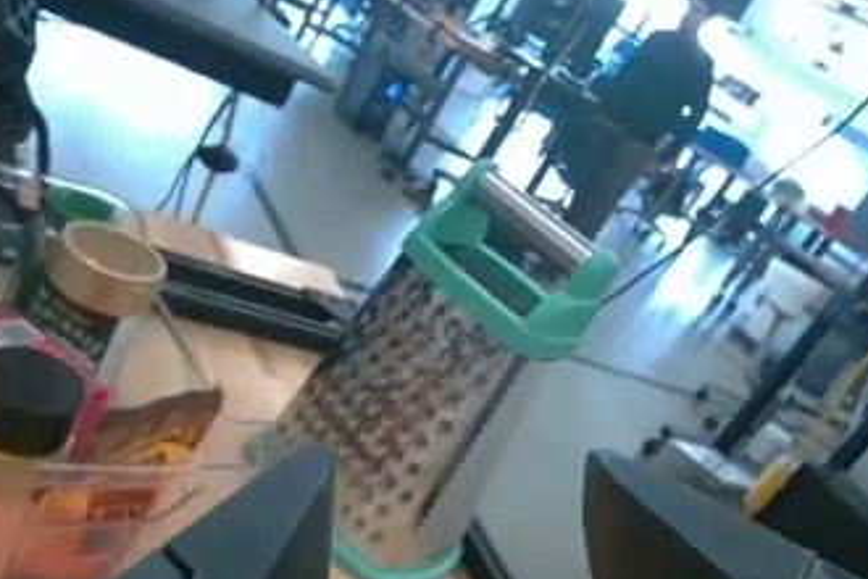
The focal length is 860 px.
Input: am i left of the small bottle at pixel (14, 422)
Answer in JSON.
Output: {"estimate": false}
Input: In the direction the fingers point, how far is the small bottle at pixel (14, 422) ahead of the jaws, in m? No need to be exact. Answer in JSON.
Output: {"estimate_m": 0.20}
